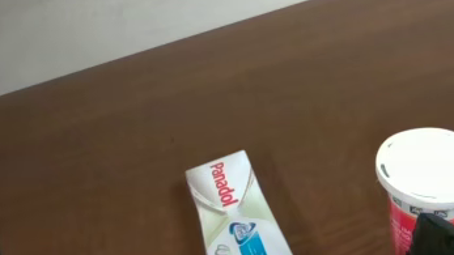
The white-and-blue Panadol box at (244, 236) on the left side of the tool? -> no
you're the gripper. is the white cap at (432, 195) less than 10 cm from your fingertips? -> yes
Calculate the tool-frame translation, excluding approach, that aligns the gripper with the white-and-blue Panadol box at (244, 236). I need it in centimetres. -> right by 2.3 cm, down by 13.0 cm
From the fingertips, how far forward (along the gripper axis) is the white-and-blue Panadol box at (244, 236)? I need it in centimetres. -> 13.0 cm
